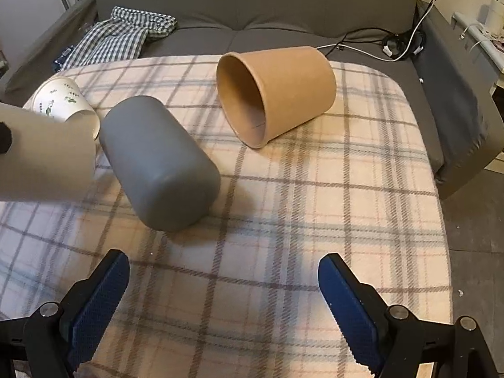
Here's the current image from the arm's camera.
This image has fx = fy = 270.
If a person described the brown paper cup at pixel column 270, row 92 as being to the left of the dark grey cup at pixel column 169, row 180 here, did they get it right? no
Suppose a light puff of air blows the brown paper cup at pixel column 270, row 92 slightly toward the camera's right. Do the brown paper cup at pixel column 270, row 92 and the dark grey cup at pixel column 169, row 180 end up further apart or closer together? further apart
